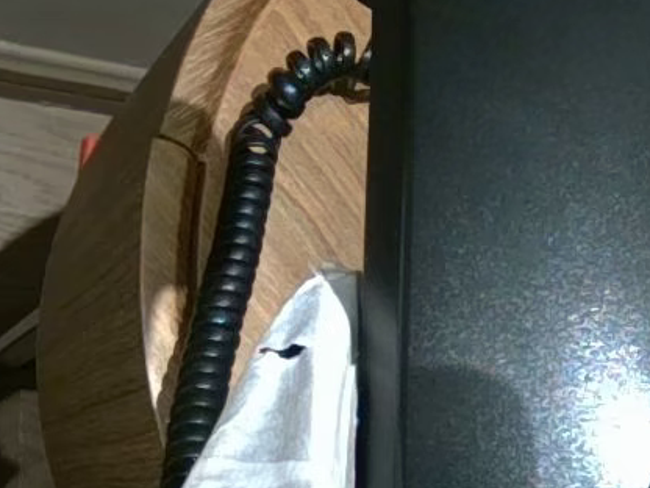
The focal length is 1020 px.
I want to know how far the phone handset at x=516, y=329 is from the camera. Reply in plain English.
The camera is 4 inches from the phone handset at x=516, y=329.
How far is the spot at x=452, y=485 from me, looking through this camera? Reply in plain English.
4 inches or so.
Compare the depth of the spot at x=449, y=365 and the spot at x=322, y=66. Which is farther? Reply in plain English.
The farther one is the spot at x=322, y=66.
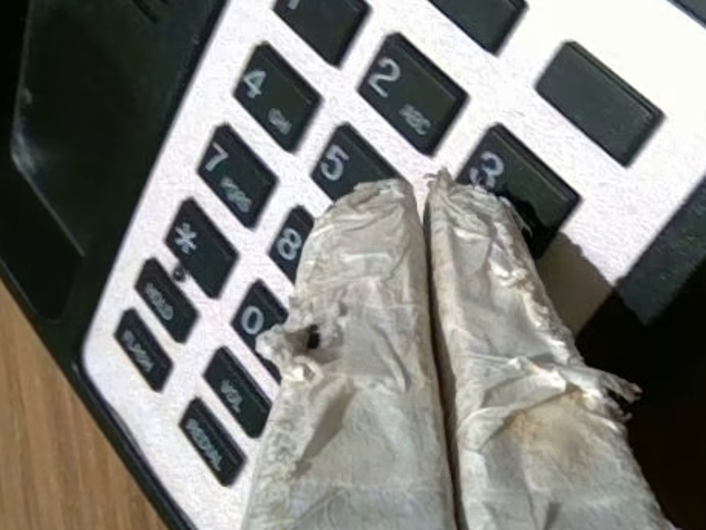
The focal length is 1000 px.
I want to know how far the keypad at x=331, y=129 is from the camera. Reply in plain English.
The camera is 6 inches from the keypad at x=331, y=129.
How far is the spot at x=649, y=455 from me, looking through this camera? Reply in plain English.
6 inches or so.
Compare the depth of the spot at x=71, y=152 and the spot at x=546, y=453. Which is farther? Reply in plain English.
The farther one is the spot at x=71, y=152.
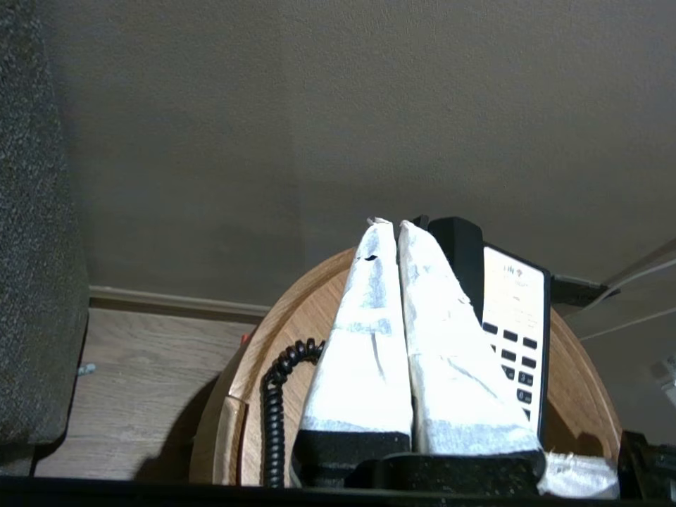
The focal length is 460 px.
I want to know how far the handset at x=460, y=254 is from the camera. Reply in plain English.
The camera is 15 inches from the handset at x=460, y=254.
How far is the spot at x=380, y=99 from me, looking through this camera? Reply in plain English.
16 inches or so.
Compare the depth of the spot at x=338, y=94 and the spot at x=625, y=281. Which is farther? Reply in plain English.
The farther one is the spot at x=625, y=281.
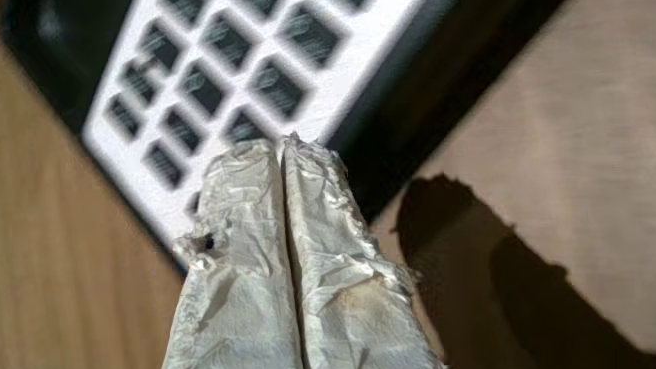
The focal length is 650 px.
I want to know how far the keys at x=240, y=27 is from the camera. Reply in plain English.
The camera is 6 inches from the keys at x=240, y=27.
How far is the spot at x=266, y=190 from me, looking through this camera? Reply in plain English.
4 inches or so.
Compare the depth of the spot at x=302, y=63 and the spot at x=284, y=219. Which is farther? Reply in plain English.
The farther one is the spot at x=302, y=63.
